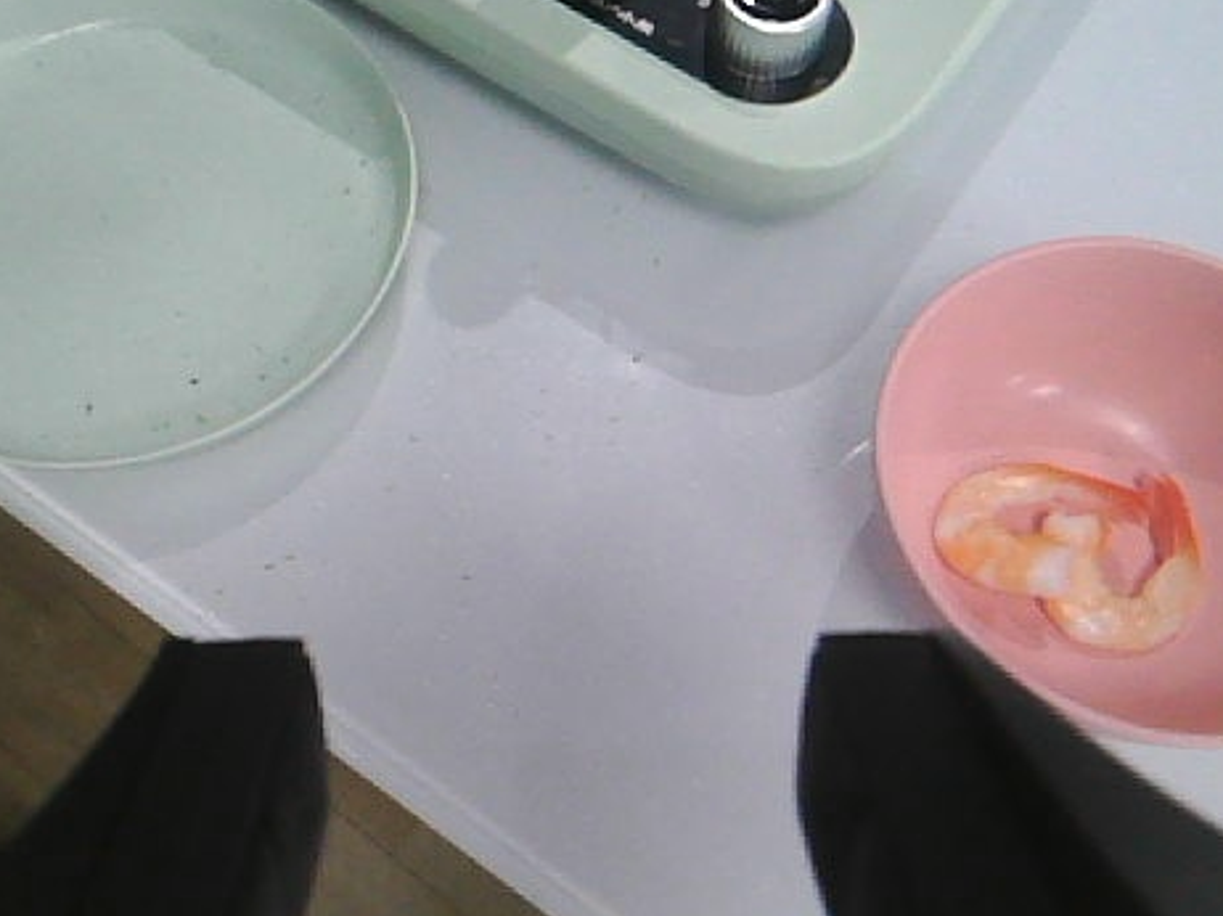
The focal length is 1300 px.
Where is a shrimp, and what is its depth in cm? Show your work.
Pixel: (1049, 562)
Opposite edges: (938, 543), (1199, 569)
Apparent size = sqrt((1199 - 938)**2 + (569 - 543)**2) = 262 px
True size ~ 7.1 cm
Distance from the camera = focal length * true size / apparent size = 1300 * 7.1 / 262 = 35.2 cm
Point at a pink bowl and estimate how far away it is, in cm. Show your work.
Pixel: (1118, 358)
Opposite edges: (1131, 239), (1131, 734)
Apparent size = 734 - 239 = 495 px
True size ~ 12.9 cm
Distance from the camera = focal length * true size / apparent size = 1300 * 12.9 / 495 = 33.9 cm
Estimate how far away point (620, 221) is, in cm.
42.4
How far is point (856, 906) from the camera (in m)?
0.098
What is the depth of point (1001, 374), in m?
0.371
